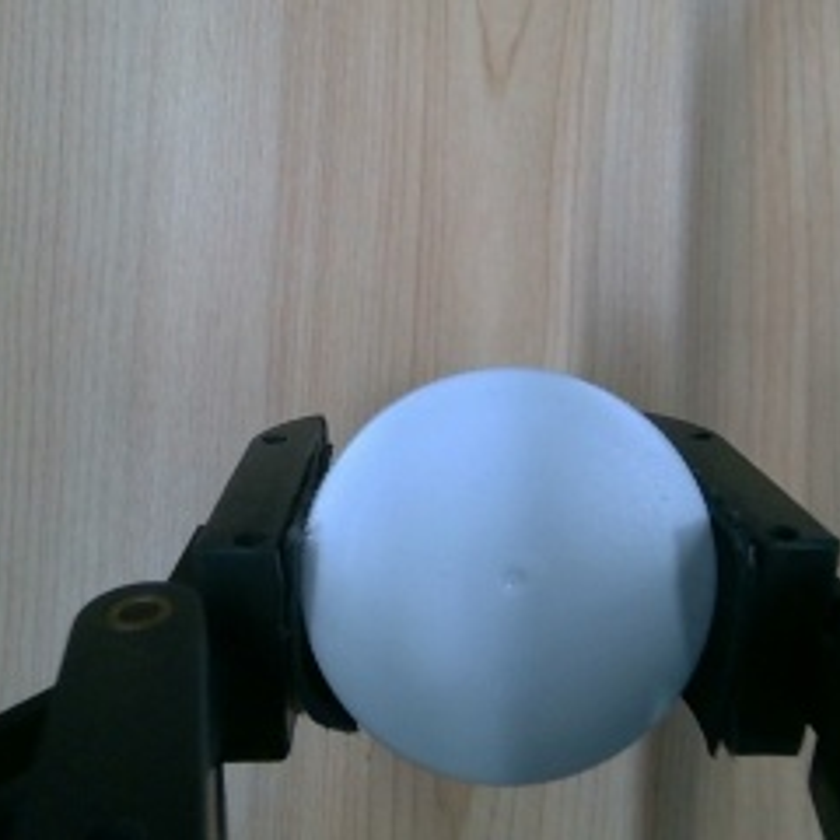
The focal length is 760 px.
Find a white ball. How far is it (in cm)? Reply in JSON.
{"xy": [509, 596], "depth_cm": 7.6}
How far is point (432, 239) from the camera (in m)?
0.147
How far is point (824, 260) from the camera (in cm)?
15.0
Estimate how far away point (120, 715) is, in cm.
5.7
